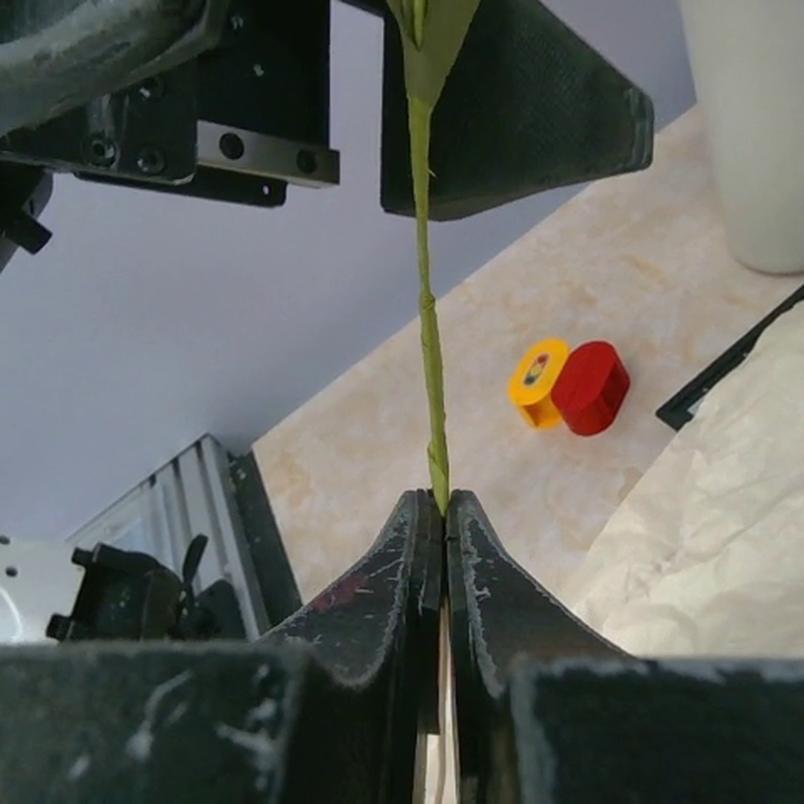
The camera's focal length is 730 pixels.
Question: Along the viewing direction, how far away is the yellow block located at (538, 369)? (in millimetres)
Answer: 537 mm

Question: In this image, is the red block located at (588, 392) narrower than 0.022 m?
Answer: no

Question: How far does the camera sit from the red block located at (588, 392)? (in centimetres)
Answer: 49.9 cm

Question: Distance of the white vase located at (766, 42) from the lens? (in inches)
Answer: 15.9 in

